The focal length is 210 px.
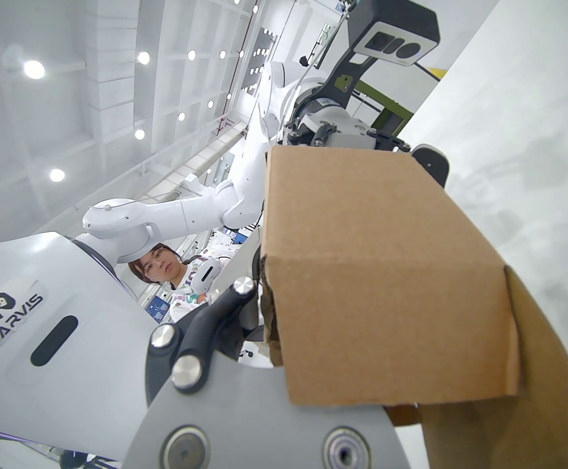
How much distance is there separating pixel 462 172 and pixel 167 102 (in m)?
5.478

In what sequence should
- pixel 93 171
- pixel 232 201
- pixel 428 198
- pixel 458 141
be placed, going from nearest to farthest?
1. pixel 428 198
2. pixel 458 141
3. pixel 232 201
4. pixel 93 171

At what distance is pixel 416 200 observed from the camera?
88 mm

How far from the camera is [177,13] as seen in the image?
3.538 meters

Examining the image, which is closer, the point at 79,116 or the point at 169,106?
the point at 79,116

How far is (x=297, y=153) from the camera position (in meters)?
0.114

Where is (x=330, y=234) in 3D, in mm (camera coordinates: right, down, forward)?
(17, 5, 72)

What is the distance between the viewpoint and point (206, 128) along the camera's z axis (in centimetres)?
561.2

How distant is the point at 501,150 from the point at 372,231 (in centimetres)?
27.5

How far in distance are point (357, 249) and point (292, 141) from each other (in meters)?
0.156

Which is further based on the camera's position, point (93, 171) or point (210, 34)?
point (210, 34)

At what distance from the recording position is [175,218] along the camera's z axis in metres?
0.481

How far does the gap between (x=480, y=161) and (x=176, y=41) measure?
5.410m

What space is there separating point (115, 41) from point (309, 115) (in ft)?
16.000

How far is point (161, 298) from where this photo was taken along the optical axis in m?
4.132

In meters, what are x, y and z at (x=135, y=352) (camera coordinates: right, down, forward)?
(-0.243, 0.220, 0.325)

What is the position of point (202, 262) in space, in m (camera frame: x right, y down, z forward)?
(-0.349, 0.185, 0.911)

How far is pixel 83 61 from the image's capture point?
9.653ft

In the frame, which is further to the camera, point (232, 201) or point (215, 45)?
point (215, 45)

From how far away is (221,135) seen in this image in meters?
5.817

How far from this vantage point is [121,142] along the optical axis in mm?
4017

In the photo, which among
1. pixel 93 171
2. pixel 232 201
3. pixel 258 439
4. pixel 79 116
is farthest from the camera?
pixel 93 171

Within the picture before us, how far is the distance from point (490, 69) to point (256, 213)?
473 millimetres
